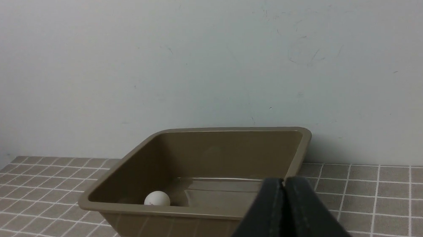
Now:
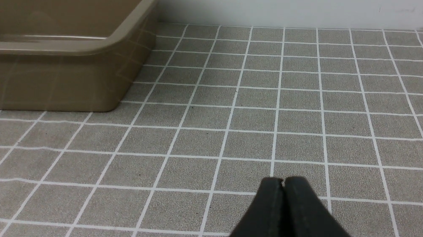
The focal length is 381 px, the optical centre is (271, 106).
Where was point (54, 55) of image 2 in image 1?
[234, 217]
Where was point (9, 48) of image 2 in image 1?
[206, 212]
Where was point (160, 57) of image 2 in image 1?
hidden
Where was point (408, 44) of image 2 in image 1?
out of view
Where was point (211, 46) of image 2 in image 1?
[344, 187]
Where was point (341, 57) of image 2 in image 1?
out of view
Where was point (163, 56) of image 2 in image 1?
hidden
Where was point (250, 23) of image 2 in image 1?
[378, 162]
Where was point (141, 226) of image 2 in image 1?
out of view
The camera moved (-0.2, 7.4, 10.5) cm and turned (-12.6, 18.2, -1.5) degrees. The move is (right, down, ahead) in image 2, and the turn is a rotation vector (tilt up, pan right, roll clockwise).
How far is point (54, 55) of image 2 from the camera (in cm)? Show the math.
In image 1: (234, 217)
Lens distortion: small
With the camera's turn undone = (234, 217) rotated by (12.6, -18.2, 1.5) degrees = (105, 133)
Shift in y = 133 − 55 = 78 px
Pixels from centre = 133 − 106 = 27 px
Depth = (focal length × move down − pixels from centre × move ahead) ÷ shift = (381 × 7.4 − 27 × 10.5) ÷ 78 = (2819.4 − 283.5) ÷ 78 = 2535.9 ÷ 78 = 32.5 cm
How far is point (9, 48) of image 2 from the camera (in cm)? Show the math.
In image 1: (206, 212)
Lens distortion: small
With the camera's turn undone = (206, 212) rotated by (12.6, -18.2, 1.5) degrees = (72, 128)
Shift in y = 128 − 48 = 80 px
Pixels from centre = 128 − 106 = 22 px
Depth = (focal length × move down − pixels from centre × move ahead) ÷ shift = (381 × 7.4 − 22 × 10.5) ÷ 80 = (2819.4 − 231) ÷ 80 = 2588.4 ÷ 80 = 32.4 cm
